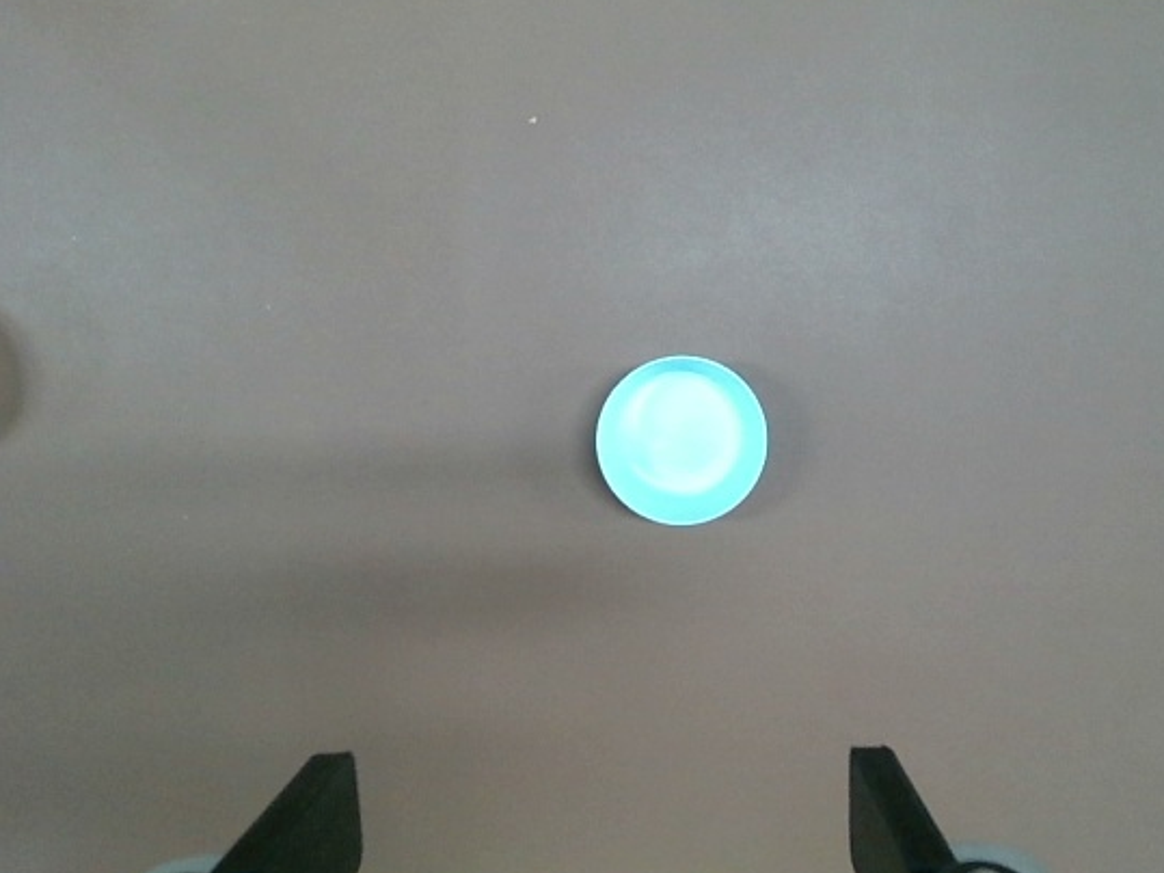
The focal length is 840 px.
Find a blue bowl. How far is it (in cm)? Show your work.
Pixel: (681, 424)
Edges: (597, 439), (767, 439)
Size in pixels = 767 - 597 = 170 px
True size: about 12.0 cm
Distance from the camera = focal length * true size / size in pixels = 840 * 12.0 / 170 = 59.3 cm
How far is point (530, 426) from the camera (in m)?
0.62
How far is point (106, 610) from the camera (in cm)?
64.0
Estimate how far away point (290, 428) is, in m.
0.62
